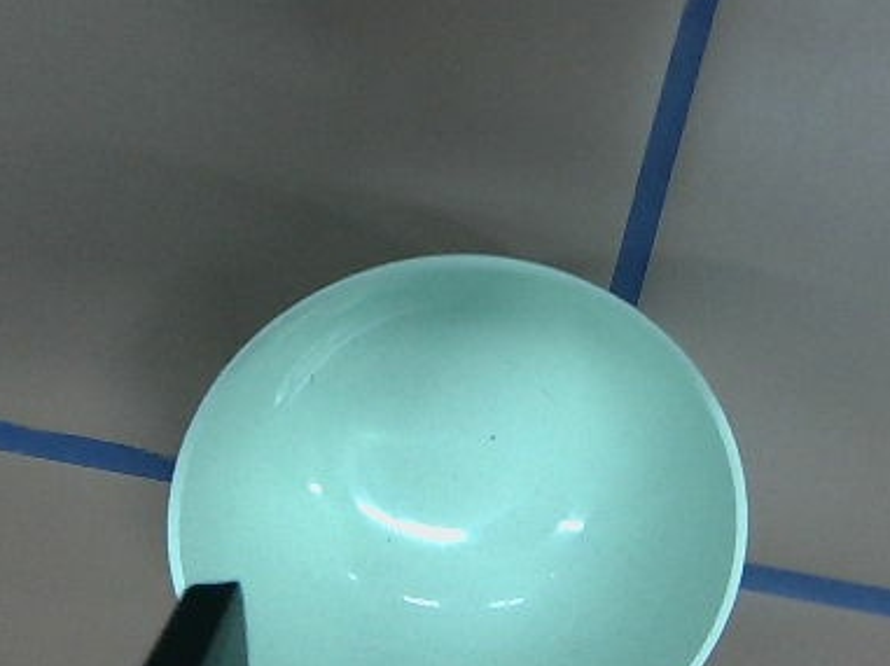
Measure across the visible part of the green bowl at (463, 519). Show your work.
Real size ≈ 15.4 cm
Opposite edges: (169, 510), (746, 510)
Size in the image = 746 - 169 = 577 px
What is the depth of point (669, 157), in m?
0.34
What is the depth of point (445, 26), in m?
0.33
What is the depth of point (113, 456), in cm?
34.6
